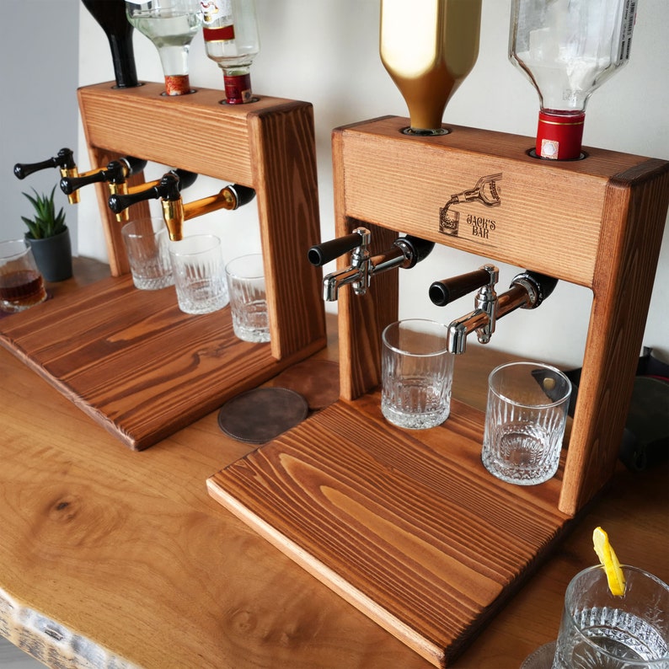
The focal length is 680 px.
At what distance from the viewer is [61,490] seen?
73cm

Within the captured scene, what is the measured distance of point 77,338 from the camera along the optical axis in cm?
101

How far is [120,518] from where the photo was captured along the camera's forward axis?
2.27 ft

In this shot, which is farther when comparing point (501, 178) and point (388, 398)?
point (388, 398)

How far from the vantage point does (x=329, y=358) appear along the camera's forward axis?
0.98m

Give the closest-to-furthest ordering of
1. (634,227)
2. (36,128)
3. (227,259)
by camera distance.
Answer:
1. (634,227)
2. (227,259)
3. (36,128)

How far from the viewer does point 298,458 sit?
740 mm

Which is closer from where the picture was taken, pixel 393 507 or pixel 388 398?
pixel 393 507

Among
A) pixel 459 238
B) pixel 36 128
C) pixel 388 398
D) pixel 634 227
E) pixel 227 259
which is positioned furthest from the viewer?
pixel 36 128

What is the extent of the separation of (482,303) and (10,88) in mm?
1346

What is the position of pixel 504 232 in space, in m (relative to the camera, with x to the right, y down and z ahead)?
(0.15, -0.09, 0.58)

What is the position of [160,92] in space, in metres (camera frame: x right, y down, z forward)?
(-0.25, -0.34, 0.96)

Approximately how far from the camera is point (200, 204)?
86 centimetres

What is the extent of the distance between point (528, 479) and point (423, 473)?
0.35ft

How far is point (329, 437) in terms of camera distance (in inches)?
30.4

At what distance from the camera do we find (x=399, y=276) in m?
1.01

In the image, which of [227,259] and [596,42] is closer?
[596,42]

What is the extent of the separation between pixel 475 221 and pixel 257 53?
46 centimetres

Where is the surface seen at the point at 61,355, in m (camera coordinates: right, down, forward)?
(-0.39, 0.03, 0.97)

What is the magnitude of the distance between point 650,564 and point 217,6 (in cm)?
76

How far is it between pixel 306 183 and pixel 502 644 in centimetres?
59

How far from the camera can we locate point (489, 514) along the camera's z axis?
26.0 inches

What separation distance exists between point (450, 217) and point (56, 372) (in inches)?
23.5
